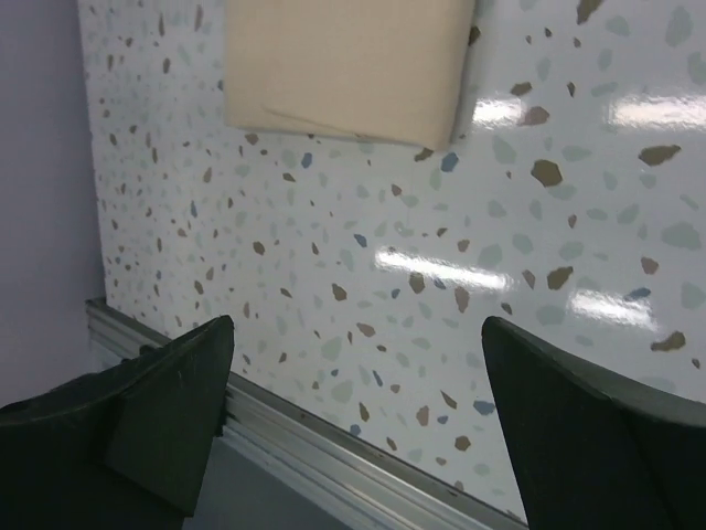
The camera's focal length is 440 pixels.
<question>Along the viewing direction, how far away is pixel (70, 508), in inches?</question>
<answer>2.7 inches</answer>
<question>distance from camera to pixel (57, 458), in inches?</question>
<answer>2.5 inches</answer>
<question>Between pixel (653, 502) and pixel (614, 75), what's the distance, in inches?</question>
<answer>10.3 inches</answer>
<question>What's the camera's distance to pixel (234, 361), in inches?</question>
<answer>21.1 inches</answer>
<question>What's the distance to pixel (653, 502) from the camera position, in inches?</question>
<answer>2.6 inches</answer>
<question>whether pixel (614, 75) is farther from the viewer than pixel (190, 80)
True or false?</question>
<answer>false</answer>
